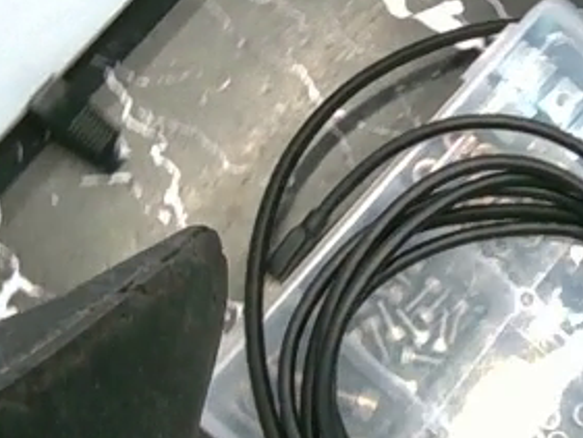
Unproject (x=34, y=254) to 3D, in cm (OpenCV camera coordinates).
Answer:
(-8.8, 1.1, 34.7)

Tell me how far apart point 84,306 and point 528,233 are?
218mm

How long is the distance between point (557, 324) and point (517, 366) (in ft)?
0.067

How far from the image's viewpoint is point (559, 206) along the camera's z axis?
12.05 inches

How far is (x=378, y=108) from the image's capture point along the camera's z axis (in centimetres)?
36.2

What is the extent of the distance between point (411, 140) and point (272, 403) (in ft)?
0.321

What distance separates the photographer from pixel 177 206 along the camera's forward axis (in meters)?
0.352

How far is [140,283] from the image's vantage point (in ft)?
0.395

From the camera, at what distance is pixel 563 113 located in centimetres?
32.4

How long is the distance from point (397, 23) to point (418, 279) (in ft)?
0.386

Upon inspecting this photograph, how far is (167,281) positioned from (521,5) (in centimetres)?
28.9

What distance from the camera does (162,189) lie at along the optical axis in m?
0.353

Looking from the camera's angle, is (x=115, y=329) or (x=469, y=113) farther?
(x=469, y=113)

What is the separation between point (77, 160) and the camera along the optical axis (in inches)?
13.91

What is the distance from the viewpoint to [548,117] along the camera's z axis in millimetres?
323

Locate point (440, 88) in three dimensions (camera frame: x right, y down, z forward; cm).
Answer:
(6.2, -5.4, 36.5)

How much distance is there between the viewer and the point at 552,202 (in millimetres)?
306

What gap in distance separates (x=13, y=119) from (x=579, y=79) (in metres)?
0.201

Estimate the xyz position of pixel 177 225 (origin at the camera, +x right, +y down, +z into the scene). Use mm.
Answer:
(-40, 2, 352)
